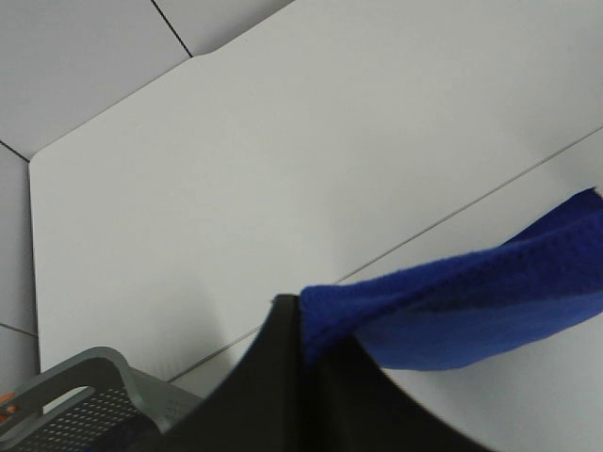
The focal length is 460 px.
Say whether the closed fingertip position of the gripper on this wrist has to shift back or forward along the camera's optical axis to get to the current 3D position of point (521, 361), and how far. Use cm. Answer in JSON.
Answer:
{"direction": "forward", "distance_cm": 37.2}

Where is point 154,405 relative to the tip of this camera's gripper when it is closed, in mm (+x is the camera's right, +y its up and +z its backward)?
(-128, -145, -294)

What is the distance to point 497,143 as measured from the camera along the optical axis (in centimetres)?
61.5

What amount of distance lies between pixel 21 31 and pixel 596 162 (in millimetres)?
870

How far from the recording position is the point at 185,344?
623mm

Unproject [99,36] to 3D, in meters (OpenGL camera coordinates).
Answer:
(-0.353, 0.298, -0.826)

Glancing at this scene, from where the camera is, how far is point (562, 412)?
1.506ft

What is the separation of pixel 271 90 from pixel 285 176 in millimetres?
185

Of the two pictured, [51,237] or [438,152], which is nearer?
[438,152]

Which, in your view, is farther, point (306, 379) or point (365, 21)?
point (365, 21)

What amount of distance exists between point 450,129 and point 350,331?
606 mm

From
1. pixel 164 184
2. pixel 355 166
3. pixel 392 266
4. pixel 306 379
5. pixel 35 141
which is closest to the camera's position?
pixel 306 379

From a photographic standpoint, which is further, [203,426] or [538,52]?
[538,52]

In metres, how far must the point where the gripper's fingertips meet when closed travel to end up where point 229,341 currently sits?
0.513

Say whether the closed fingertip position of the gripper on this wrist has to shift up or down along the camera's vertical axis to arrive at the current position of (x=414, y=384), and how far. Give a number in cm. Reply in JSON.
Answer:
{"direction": "down", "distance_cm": 16.6}

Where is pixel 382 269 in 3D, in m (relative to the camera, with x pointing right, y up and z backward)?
(0.104, -0.081, -0.584)

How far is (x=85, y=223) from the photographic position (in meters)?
0.795

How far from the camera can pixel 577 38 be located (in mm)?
647

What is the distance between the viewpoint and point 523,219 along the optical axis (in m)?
0.557

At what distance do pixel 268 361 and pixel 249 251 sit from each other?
1.911 feet

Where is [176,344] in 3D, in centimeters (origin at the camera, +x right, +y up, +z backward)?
(-16.5, -18.6, -62.6)

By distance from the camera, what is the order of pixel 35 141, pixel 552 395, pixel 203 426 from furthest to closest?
pixel 35 141 > pixel 552 395 > pixel 203 426

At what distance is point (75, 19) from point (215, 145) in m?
0.315

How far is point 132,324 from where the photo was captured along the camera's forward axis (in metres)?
0.664

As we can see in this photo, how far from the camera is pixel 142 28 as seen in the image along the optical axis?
0.845 m

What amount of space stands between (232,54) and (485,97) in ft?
1.551

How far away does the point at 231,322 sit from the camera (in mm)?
617
